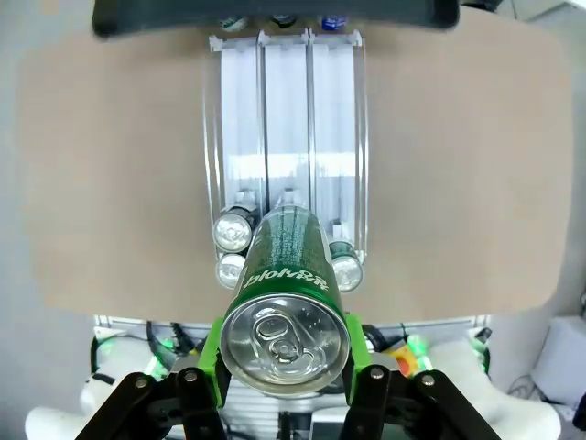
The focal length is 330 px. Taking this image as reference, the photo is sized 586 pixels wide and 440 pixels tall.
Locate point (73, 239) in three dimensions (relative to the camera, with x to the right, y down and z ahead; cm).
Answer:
(-44.7, 2.3, 57.2)

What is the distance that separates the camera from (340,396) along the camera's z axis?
80.3 cm

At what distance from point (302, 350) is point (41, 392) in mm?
2843

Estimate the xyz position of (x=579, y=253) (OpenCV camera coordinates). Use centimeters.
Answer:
(171.2, 15.0, 146.6)

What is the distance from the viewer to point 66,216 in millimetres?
562

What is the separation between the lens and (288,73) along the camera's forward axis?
491mm

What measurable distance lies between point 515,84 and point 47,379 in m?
2.88

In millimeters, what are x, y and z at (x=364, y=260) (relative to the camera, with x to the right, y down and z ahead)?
(122, 56, 565)

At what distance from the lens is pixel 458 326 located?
74.9 cm

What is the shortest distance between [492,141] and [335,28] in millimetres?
336

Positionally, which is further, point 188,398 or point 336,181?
point 336,181

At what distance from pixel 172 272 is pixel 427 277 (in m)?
0.47

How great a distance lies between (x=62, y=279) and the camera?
59.5cm

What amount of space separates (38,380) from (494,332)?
3089 mm

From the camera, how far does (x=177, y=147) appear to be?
0.53 m

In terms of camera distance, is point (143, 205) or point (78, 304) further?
point (78, 304)

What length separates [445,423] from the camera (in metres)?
0.08

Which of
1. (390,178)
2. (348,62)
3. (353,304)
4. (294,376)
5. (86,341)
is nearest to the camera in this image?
(294,376)

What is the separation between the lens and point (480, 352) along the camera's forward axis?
2.448 feet

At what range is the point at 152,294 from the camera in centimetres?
59.2

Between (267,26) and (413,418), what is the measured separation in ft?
1.81

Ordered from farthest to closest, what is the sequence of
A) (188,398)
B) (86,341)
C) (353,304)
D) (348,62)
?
(86,341) > (353,304) > (348,62) > (188,398)

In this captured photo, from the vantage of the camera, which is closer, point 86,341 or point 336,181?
point 336,181
